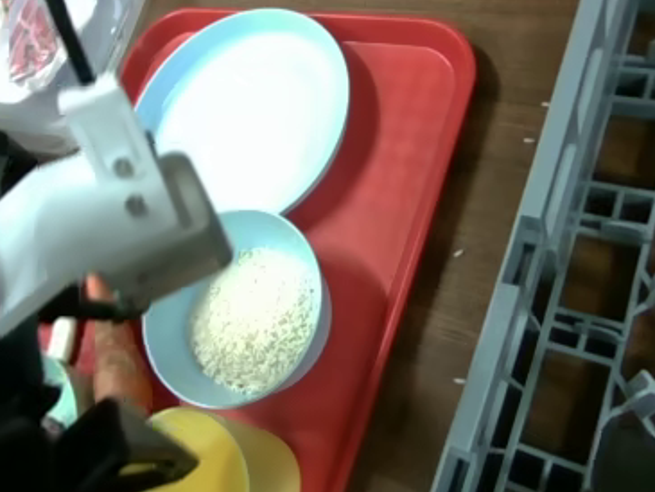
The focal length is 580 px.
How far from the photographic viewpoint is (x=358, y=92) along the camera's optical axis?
405 mm

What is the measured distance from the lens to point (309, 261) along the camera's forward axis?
1.164 ft

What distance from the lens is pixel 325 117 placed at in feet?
1.31

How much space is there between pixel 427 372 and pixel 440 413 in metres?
0.02

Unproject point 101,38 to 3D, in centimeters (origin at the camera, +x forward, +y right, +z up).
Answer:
(52.1, -20.6, 18.9)

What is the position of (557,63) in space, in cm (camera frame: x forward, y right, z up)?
(35.7, 14.1, 11.2)

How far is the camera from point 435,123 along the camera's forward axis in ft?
1.23

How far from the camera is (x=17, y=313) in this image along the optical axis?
0.18 metres

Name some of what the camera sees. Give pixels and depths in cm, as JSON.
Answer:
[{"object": "red tray", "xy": [433, 94], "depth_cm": 38.1}]

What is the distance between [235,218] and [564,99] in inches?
8.14

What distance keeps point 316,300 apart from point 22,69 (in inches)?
15.05

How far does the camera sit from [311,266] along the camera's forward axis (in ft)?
1.17

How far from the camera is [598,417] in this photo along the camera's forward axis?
286 mm

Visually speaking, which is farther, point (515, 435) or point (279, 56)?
point (279, 56)

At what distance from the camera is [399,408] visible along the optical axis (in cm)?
33.2

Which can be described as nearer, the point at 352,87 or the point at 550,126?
the point at 550,126

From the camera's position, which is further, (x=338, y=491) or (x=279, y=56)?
(x=279, y=56)

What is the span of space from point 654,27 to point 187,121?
0.32m
